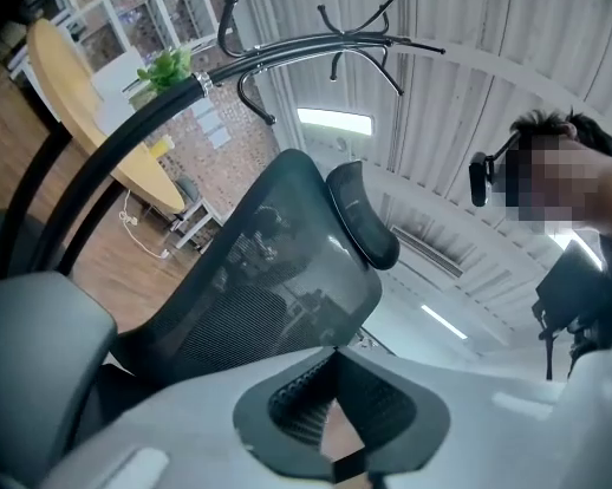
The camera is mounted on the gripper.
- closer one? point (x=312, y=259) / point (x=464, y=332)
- point (x=312, y=259)
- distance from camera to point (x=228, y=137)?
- roughly 260 cm
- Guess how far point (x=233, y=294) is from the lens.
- roughly 29 cm
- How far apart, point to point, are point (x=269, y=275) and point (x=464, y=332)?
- roughly 443 cm
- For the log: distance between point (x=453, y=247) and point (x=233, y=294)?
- roughly 304 cm
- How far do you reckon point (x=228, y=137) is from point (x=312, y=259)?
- roughly 310 cm
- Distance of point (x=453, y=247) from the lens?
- roughly 219 cm
